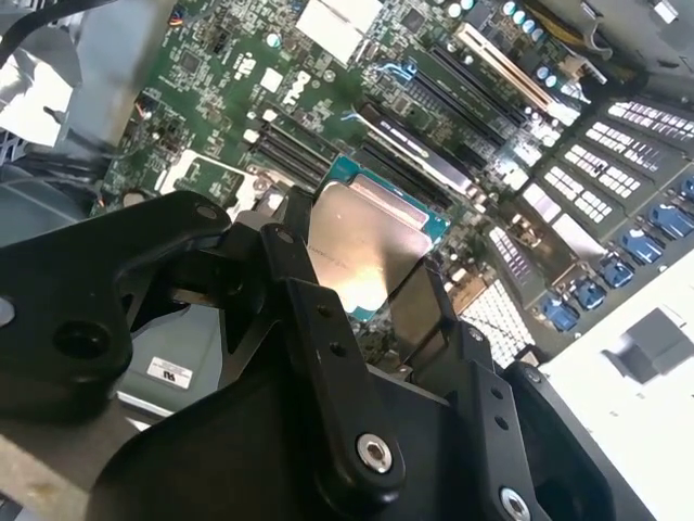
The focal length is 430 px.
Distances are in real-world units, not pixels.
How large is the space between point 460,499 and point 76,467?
0.057 metres

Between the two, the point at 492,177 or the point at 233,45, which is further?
the point at 492,177

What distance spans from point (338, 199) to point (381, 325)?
0.304m

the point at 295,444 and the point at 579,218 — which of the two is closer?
the point at 295,444

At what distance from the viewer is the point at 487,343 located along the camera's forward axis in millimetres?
119

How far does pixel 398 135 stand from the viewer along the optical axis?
0.857 feet

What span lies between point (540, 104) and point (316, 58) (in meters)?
0.164

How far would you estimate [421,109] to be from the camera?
0.320 meters

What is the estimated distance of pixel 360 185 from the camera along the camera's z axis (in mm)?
136

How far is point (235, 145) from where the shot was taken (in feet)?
1.097

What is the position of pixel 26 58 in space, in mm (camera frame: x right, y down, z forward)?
(-170, -107, 226)

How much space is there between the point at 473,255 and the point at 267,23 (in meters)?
0.247

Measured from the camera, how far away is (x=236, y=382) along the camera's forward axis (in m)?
0.074

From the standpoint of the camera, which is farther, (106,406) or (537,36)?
(537,36)

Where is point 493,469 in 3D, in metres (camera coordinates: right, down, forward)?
(0.024, 0.035, 0.070)

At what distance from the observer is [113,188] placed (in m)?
0.352

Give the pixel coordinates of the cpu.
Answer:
(362, 254)

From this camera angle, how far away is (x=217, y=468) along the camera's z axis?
59 mm
